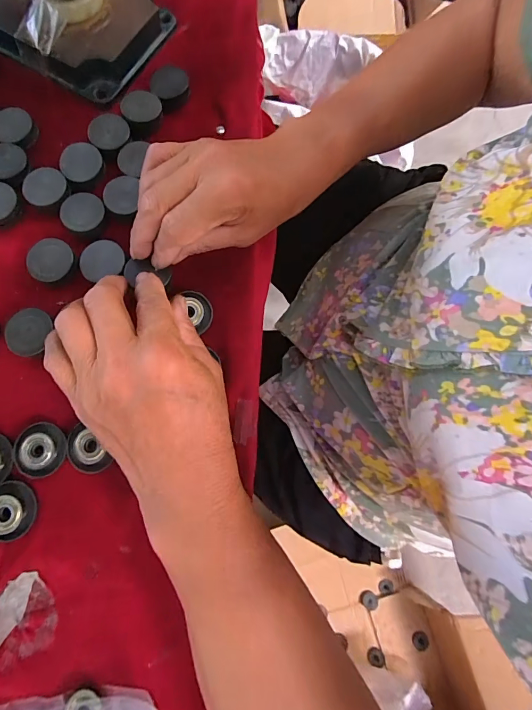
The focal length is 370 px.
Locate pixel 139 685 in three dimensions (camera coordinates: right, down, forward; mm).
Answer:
(-76, 179, 232)

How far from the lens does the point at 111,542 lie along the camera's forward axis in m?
0.24

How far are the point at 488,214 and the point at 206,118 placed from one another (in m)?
0.22

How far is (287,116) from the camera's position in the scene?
568mm

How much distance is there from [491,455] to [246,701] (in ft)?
0.56

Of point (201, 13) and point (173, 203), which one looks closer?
point (173, 203)

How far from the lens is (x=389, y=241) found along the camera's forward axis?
0.35m

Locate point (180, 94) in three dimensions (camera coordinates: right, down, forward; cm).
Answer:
(-7.3, -22.2, 27.1)

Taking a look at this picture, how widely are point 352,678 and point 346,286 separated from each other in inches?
10.68

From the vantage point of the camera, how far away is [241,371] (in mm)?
271

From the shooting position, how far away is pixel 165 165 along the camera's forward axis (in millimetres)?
213

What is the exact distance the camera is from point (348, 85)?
0.26 m

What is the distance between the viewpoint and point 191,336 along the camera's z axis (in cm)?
23.2

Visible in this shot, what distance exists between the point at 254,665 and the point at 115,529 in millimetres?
102

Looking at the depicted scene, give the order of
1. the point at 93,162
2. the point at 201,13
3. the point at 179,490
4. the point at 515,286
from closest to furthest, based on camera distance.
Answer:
the point at 179,490 → the point at 515,286 → the point at 93,162 → the point at 201,13

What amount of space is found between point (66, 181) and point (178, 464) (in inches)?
8.78

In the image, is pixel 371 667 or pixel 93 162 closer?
pixel 93 162

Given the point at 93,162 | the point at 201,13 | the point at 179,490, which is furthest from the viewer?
the point at 201,13

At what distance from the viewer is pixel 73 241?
0.815ft

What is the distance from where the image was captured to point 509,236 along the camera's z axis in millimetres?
219

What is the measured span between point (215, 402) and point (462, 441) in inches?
5.69

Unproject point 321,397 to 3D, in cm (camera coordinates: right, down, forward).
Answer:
(4.5, 3.2, 37.0)

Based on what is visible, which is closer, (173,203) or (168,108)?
(173,203)
